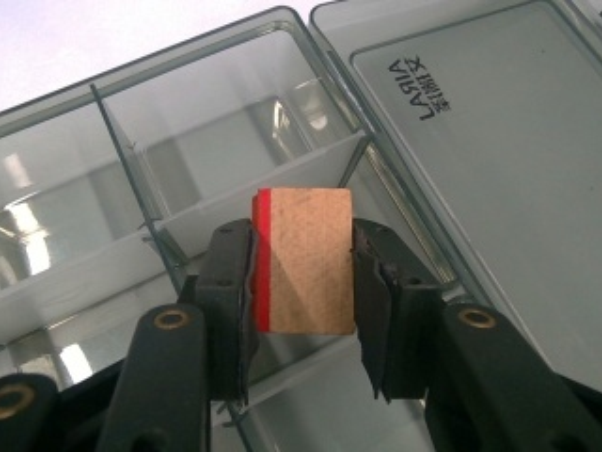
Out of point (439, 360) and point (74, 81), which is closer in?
point (439, 360)

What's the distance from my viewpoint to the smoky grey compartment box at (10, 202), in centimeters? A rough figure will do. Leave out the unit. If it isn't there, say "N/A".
14

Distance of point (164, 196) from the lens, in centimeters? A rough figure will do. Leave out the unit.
15

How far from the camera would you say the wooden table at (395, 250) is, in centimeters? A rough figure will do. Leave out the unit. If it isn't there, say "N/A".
N/A

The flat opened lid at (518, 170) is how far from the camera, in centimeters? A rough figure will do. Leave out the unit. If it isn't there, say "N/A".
16

